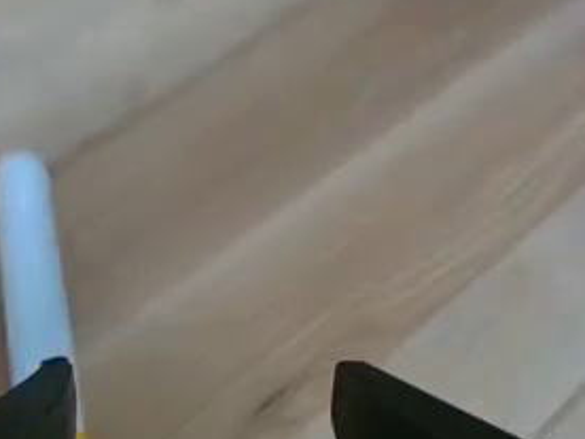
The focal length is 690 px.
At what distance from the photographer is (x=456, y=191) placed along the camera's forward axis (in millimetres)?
178

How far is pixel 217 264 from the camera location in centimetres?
14.3

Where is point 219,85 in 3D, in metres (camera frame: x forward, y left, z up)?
(0.146, 0.016, 0.028)

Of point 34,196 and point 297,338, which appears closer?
point 34,196

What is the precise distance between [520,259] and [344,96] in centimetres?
6.4

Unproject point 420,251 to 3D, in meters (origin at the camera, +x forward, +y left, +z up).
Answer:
(0.171, -0.029, -0.008)

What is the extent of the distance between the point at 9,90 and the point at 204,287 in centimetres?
5.5

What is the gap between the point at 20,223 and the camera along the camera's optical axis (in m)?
0.115

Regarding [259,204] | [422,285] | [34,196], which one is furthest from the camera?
[422,285]

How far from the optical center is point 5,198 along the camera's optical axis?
11.6cm

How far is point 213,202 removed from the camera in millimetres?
143

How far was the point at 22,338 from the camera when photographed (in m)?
0.113

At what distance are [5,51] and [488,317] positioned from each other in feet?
0.423

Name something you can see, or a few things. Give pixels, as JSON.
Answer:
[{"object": "yellow marker", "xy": [32, 357]}]

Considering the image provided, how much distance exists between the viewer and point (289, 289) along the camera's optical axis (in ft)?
0.497

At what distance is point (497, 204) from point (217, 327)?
8.2 centimetres

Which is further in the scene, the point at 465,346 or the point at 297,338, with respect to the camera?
the point at 465,346

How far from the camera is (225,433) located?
0.141 meters
